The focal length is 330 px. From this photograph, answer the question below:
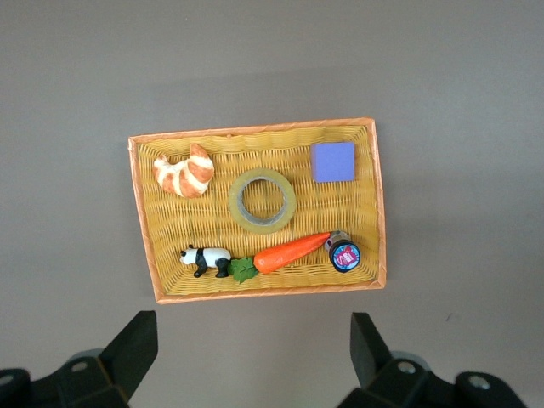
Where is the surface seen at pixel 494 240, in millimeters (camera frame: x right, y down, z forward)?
(406, 62, 604)

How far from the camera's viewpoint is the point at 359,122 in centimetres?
51.4

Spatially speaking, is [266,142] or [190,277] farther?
[190,277]

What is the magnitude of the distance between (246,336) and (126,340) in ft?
1.797

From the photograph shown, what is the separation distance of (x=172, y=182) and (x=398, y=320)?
0.488 meters

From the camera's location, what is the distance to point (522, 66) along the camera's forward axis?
56.0 cm

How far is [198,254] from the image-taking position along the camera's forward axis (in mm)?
577

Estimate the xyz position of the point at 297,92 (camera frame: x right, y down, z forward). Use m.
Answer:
(0.040, -0.199, 0.568)

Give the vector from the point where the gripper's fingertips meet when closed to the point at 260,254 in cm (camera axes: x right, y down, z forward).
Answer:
(-1.5, 2.0, 41.4)

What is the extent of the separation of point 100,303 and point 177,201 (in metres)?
0.253

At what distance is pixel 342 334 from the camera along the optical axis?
63.1 cm

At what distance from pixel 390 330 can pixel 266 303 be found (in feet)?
0.802

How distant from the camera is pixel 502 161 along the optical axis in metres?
0.583

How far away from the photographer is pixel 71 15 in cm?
55.1

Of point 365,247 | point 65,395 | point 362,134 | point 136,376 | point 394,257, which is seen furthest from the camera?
point 394,257

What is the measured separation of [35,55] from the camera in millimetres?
560

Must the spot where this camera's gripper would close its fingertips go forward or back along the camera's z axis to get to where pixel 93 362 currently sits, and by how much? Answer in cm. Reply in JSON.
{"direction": "back", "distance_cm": 5.7}

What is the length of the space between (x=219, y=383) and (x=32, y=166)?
538mm

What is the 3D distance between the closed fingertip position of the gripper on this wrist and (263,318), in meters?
0.487

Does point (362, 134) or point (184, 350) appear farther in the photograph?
point (184, 350)

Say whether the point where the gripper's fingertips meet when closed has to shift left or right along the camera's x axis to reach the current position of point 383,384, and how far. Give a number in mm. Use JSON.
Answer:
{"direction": "right", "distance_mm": 42}

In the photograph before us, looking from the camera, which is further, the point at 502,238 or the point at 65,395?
the point at 502,238

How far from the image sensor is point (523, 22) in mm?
550

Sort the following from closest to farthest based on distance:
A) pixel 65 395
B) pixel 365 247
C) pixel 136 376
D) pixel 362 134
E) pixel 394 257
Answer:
pixel 65 395, pixel 136 376, pixel 362 134, pixel 365 247, pixel 394 257

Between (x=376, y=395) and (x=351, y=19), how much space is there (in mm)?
600

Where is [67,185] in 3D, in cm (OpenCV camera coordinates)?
(-37.5, -4.0, 59.2)

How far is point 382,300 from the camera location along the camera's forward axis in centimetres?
62.1
